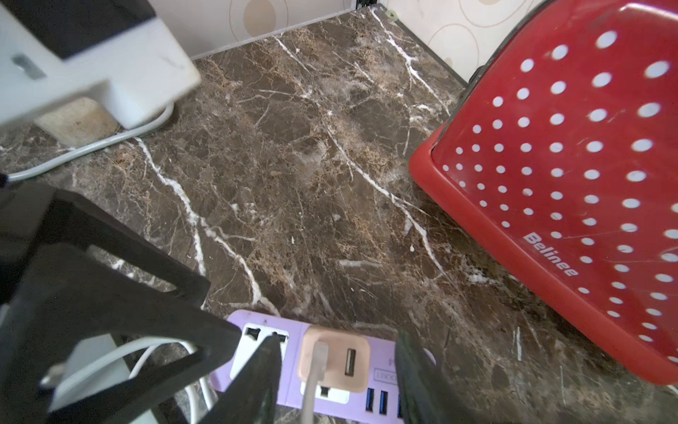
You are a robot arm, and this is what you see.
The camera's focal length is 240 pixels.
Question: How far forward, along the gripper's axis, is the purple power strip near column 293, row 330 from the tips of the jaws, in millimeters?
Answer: 59

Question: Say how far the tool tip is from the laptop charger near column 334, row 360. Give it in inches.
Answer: 1.8

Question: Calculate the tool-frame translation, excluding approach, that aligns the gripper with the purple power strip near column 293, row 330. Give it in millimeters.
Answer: 34 left / 67 down

